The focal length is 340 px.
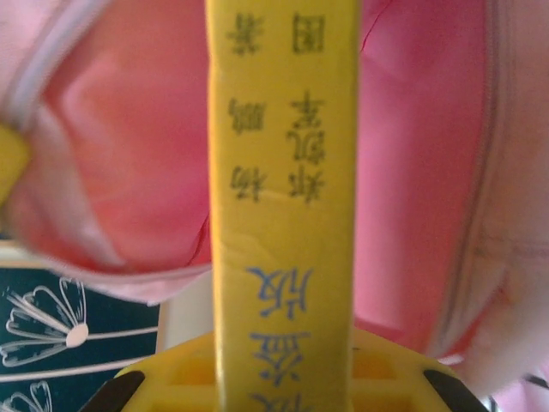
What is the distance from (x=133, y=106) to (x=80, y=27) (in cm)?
3.5

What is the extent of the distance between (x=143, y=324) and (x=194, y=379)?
0.62 metres

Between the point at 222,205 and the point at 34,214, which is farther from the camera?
the point at 34,214

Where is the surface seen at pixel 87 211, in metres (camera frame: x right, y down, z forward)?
(-0.086, 0.001, 0.154)

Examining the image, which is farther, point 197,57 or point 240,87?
point 197,57

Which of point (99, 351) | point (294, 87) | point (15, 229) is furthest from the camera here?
point (99, 351)

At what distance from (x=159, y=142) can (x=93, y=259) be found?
0.07m

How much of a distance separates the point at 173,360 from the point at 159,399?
1.1 cm

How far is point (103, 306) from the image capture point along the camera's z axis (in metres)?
0.60

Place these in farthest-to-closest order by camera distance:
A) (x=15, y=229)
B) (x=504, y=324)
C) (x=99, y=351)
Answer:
1. (x=99, y=351)
2. (x=15, y=229)
3. (x=504, y=324)

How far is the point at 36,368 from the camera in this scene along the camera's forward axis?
0.55m

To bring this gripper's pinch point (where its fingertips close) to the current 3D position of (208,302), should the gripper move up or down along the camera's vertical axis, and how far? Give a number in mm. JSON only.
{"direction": "down", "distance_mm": 147}

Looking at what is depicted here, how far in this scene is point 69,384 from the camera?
568 millimetres

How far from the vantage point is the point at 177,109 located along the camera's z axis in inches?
6.30

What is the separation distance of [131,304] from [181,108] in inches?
21.78

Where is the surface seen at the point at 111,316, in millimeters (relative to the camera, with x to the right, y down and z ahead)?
(-292, 192, 605)

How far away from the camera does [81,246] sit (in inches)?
6.28

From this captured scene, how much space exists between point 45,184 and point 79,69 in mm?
49

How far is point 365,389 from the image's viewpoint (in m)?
0.06

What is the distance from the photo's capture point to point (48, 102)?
131 mm

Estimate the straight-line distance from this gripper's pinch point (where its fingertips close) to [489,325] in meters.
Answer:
0.06

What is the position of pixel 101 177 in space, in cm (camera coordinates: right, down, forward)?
(-7.9, -1.5, 15.4)

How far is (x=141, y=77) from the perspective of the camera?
5.81 inches

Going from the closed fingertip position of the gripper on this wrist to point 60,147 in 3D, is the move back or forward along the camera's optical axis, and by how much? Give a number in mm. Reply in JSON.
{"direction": "forward", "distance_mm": 46}

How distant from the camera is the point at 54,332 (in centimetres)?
56.6

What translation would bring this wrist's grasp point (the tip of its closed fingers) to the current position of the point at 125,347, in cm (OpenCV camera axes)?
(-27.1, 21.4, 51.6)

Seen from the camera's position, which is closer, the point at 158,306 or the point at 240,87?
the point at 240,87
